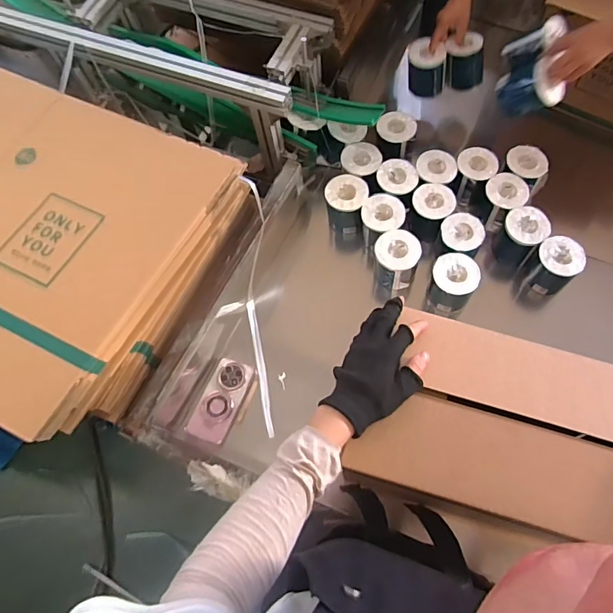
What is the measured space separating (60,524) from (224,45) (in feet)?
5.698

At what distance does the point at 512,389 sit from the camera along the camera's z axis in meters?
0.504

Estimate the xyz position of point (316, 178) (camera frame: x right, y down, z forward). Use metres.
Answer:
(0.033, -0.343, 1.221)

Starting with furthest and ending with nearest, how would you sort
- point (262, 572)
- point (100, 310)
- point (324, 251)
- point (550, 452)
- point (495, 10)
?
point (495, 10) > point (324, 251) > point (100, 310) > point (550, 452) > point (262, 572)

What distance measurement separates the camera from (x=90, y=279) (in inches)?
31.27

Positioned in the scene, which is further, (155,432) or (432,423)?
(155,432)

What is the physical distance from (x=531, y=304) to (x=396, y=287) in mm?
357

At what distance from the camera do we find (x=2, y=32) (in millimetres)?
1126

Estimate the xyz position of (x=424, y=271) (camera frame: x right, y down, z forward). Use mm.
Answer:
(294, -86, 1095)

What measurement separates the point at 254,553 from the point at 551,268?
2.720 ft

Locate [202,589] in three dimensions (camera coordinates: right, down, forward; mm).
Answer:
(-83, 235, 410)

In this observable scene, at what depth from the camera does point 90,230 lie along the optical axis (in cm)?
83.1

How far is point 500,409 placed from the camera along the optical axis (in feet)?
1.629

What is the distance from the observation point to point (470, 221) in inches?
38.21

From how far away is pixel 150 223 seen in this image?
0.825 meters

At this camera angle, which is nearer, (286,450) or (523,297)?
(286,450)

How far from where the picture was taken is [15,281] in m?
0.805

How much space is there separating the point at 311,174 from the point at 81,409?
2.395ft

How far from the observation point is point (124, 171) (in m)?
0.890

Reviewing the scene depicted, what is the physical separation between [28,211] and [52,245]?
0.297 ft

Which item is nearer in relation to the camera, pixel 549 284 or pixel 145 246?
pixel 145 246

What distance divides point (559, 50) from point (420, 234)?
1.611ft

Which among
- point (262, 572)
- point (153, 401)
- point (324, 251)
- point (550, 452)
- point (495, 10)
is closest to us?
point (262, 572)
